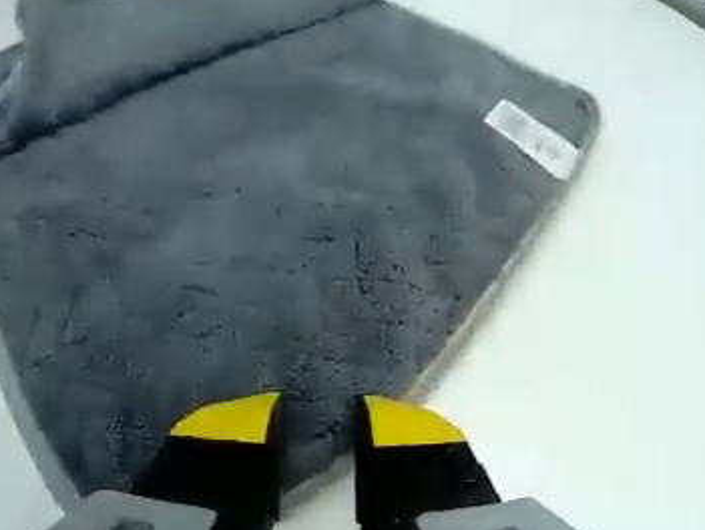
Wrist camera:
<question>Compute the depth of the white label at (529, 133) in camera coordinates. A rough figure will do.</question>
<answer>22 centimetres</answer>
<question>Between the towel at (244, 209) and the white label at (529, 133), how far is it? A rough figure will do.</question>
<answer>16 centimetres</answer>
<question>In this picture, how far from the camera is the towel at (244, 209)? A rough figure will do.</question>
<answer>17 centimetres</answer>
<question>Measure how far the spot at (641, 364) and the spot at (300, 292) are from each other. A rough figure will do.</question>
<answer>15 centimetres</answer>
<question>Which one's further back, the spot at (101, 215) or the spot at (189, 500)?</question>
<answer>the spot at (101, 215)</answer>
<question>Can you tell how far the spot at (300, 292) is from the camera? A rough figure will do.</question>
<answer>15 centimetres</answer>
